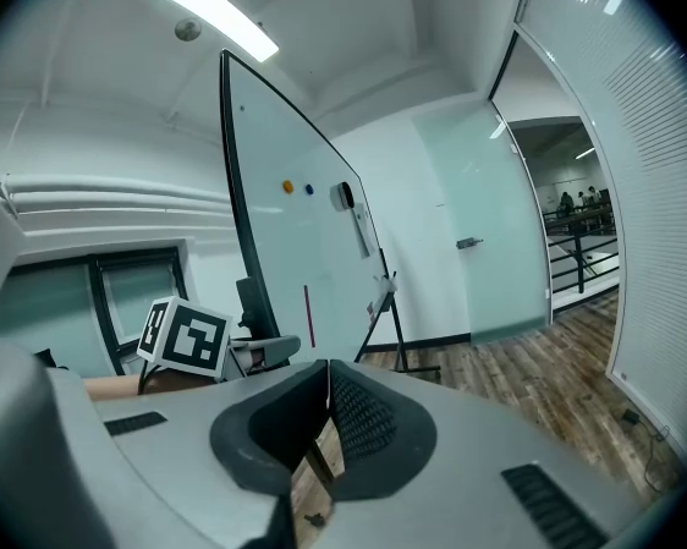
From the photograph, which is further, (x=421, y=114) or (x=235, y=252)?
(x=235, y=252)

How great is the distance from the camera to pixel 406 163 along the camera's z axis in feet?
5.371

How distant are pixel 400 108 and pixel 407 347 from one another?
2685mm

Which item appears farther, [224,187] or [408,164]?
[224,187]

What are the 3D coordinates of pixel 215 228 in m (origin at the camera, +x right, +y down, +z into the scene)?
(-1.493, -0.545, 1.837)

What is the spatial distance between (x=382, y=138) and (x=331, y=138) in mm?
643

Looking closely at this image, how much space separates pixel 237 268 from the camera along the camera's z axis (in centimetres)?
212.1

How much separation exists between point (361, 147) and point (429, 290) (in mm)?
1673

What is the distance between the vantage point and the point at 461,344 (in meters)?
1.738

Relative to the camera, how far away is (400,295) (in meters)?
1.899

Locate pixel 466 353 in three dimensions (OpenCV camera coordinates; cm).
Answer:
(119.7, 76.7, 156.2)

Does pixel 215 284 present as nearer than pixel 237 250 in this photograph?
Yes

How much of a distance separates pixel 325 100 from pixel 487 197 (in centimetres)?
226.0

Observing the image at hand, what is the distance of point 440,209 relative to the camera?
1605 mm

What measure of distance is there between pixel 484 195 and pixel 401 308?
54.37 inches

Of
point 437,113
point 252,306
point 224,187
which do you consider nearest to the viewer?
point 252,306

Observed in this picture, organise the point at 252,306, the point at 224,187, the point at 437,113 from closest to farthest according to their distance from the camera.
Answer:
1. the point at 252,306
2. the point at 437,113
3. the point at 224,187

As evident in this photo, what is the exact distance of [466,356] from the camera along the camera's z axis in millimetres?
1532

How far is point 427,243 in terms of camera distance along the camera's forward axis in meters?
1.713

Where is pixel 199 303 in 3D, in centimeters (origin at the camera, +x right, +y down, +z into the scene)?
(-147.1, 31.5, 157.4)

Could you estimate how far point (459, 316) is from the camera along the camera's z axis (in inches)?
67.18

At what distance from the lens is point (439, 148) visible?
4.874ft

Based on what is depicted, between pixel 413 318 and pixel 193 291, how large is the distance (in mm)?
2343
